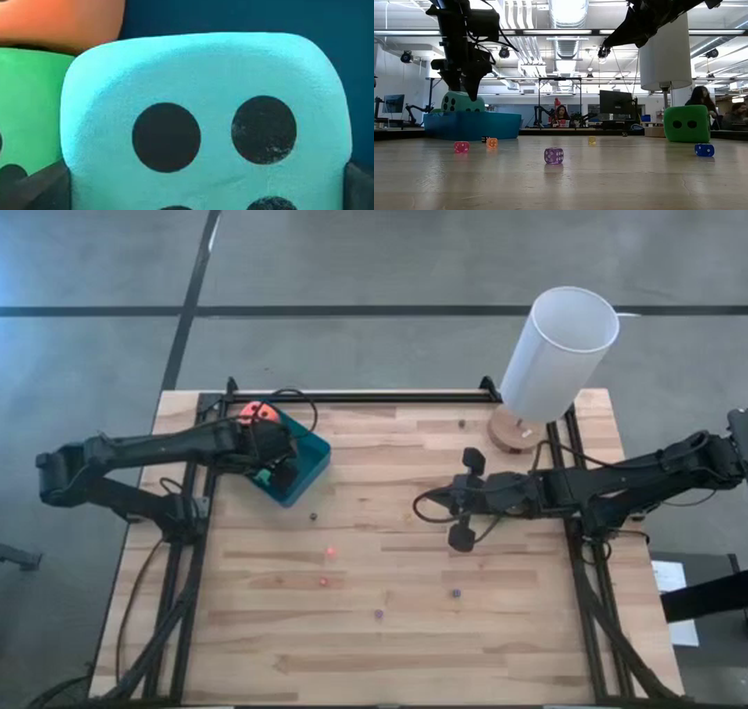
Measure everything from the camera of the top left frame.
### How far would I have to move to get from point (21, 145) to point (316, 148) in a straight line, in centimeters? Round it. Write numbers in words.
Eleven centimetres

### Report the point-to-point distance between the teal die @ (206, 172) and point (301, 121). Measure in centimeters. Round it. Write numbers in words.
Three centimetres

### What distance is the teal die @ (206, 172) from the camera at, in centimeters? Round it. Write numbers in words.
Ten centimetres

